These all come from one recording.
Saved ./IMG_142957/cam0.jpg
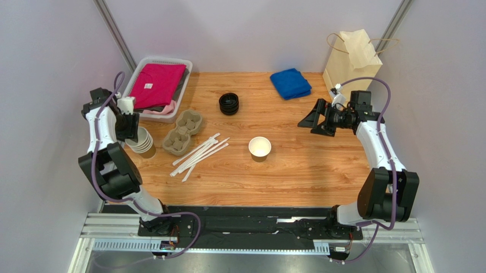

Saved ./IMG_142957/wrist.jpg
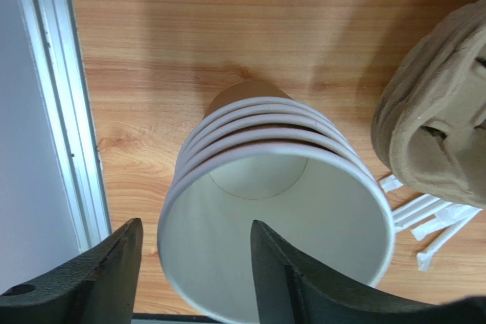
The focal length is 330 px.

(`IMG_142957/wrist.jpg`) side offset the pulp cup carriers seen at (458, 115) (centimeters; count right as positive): 16.7
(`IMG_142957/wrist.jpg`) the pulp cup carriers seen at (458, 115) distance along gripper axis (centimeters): 9.1
